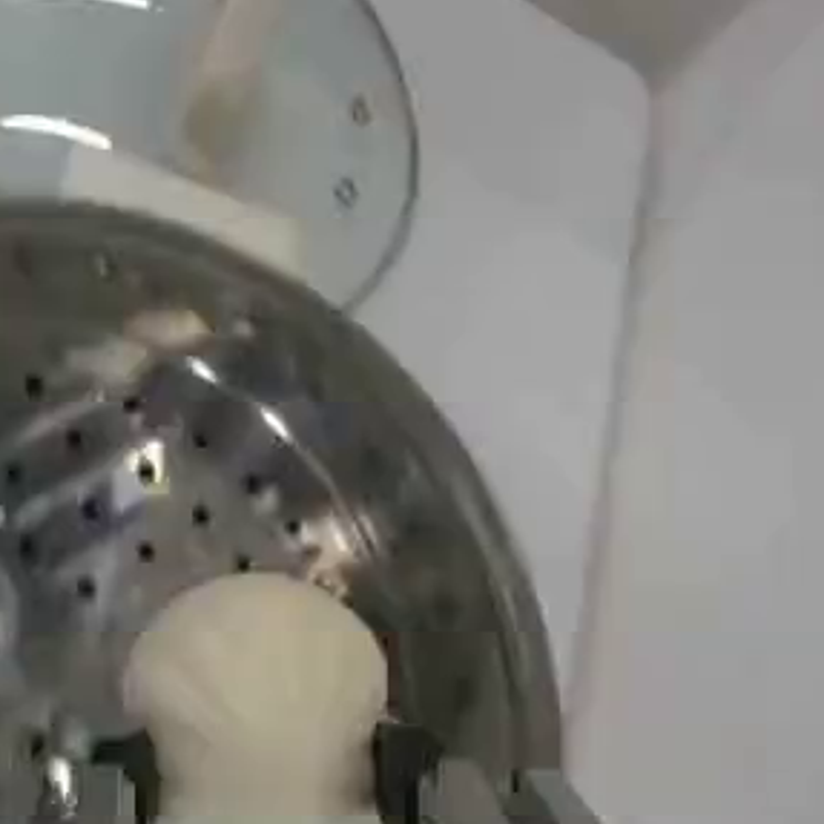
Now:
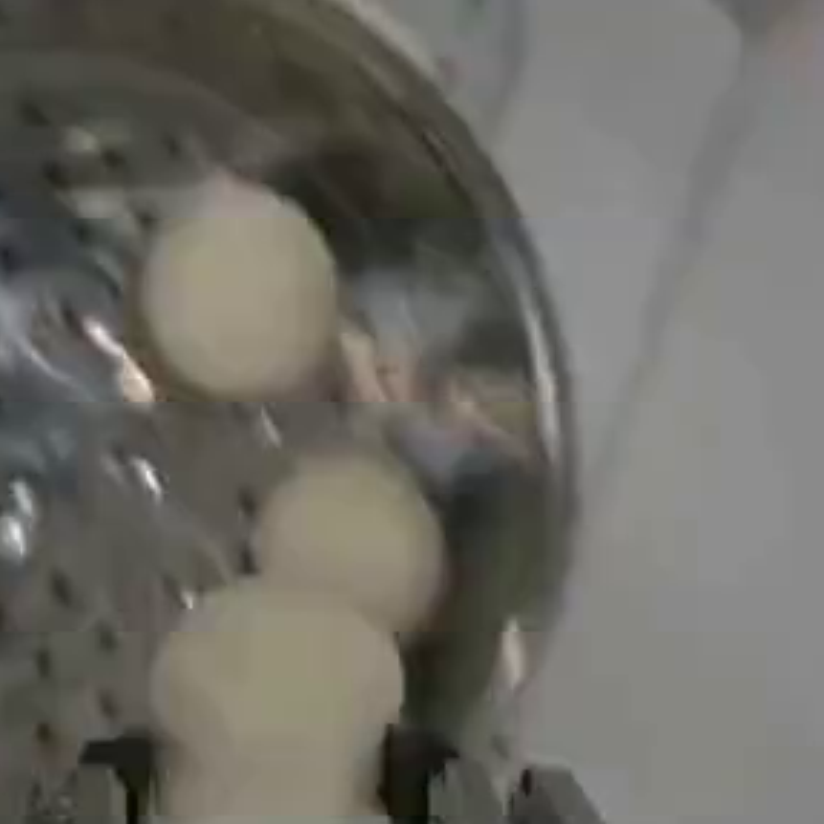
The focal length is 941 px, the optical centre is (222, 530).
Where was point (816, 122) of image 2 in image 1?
[744, 161]
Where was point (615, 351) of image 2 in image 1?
[586, 436]
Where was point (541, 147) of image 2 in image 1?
[462, 243]
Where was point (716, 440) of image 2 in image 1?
[713, 524]
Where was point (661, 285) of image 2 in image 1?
[620, 355]
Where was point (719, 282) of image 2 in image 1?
[679, 346]
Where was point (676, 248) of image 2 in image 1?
[626, 313]
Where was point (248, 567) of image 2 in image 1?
out of view
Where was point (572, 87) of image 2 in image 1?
[482, 174]
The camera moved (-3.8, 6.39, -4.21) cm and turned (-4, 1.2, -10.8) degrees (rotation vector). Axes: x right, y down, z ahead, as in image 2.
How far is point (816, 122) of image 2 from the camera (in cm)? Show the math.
Match in image 1: (744, 161)
Lens distortion: too large to triangulate
Depth ≈ 60.4 cm
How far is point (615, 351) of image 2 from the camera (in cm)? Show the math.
Match in image 1: (586, 436)
Lens distortion: small
Corrected for the turn = (586, 436) rotated by (4, -1.2, 10.8) degrees = (583, 439)
Shift in y = 439 − 351 = 88 px
Pixels from centre = 439 − 530 = -91 px
Depth = (focal length × move down − pixels from centre × move ahead) ÷ shift = (941 × 6.39 − (-91) × (-4.21)) ÷ 88 = (6012.99 − 383.11) ÷ 88 = 5629.88 ÷ 88 = 64.0 cm
